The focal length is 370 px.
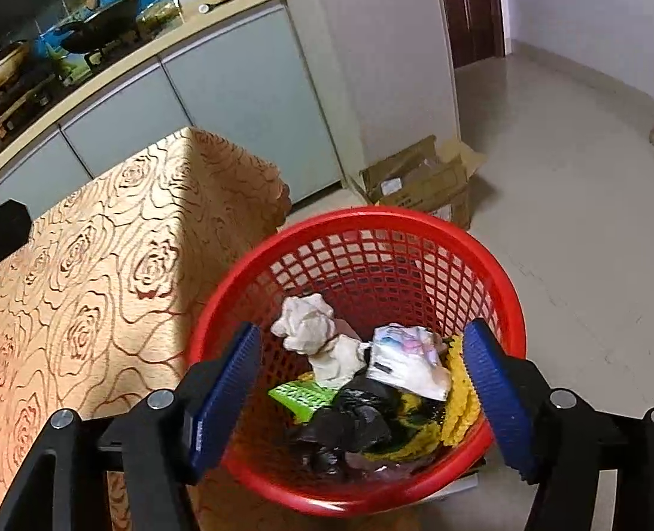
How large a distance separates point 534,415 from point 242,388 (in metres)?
0.08

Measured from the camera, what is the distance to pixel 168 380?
0.725 ft

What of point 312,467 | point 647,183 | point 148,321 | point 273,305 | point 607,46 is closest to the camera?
point 312,467

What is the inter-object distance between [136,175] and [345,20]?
0.57 metres

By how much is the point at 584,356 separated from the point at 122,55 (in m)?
1.50

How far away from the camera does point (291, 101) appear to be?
105.0cm

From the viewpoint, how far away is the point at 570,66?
143.2cm

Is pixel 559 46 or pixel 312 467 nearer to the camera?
pixel 312 467

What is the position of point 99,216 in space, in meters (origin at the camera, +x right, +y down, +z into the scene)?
(-0.292, -0.055, 0.404)

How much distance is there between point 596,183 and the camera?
101.6cm

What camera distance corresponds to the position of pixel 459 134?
103.5cm

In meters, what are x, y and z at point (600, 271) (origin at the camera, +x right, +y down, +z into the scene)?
(0.770, 0.032, 0.836)

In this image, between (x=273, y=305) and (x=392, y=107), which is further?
(x=392, y=107)

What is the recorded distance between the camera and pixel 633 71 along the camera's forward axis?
1080 mm

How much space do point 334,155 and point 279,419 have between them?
1.09m

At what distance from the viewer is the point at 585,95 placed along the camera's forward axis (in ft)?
4.35

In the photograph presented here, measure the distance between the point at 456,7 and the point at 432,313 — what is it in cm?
198.4

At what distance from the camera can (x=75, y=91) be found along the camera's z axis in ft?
2.54

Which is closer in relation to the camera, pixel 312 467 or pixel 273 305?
pixel 312 467

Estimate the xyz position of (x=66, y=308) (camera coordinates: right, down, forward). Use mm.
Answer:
(-268, 50, 308)

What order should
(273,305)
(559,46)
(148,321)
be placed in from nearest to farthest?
(148,321) → (273,305) → (559,46)

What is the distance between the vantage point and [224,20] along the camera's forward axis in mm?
814

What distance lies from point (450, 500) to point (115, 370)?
71.7 centimetres
